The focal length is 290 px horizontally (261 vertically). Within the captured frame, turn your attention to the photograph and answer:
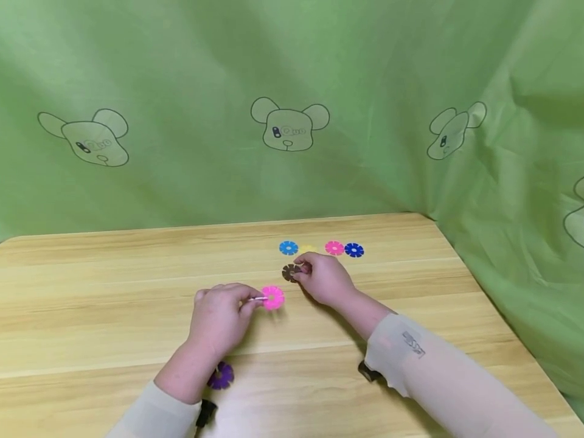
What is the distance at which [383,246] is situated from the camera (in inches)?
26.88

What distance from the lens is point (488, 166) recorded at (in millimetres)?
565

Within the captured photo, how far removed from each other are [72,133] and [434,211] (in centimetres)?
75.9

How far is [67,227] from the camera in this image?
0.585 metres

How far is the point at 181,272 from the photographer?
0.574 m

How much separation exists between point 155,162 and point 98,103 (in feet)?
0.448

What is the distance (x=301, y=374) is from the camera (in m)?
0.474

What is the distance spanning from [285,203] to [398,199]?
267 millimetres

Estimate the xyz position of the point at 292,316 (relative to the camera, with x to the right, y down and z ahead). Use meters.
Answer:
(0.000, 0.199, 0.545)

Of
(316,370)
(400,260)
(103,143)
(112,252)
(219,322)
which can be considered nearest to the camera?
(219,322)

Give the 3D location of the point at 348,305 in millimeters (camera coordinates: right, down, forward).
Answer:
(87, 150, 471)

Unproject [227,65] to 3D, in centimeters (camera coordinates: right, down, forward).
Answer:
(-8.6, -22.7, 38.4)

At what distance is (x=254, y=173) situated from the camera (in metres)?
0.574

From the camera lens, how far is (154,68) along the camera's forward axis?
0.370 meters

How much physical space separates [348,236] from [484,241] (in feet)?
0.844

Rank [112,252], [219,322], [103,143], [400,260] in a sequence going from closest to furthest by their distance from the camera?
[219,322]
[103,143]
[112,252]
[400,260]

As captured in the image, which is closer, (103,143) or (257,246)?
(103,143)

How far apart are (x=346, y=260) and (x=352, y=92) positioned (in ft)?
1.200

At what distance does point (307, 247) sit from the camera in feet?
2.165

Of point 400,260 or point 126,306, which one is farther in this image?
point 400,260

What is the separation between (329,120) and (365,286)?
359 mm

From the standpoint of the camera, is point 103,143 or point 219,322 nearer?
point 219,322

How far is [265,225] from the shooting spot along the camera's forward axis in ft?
2.229
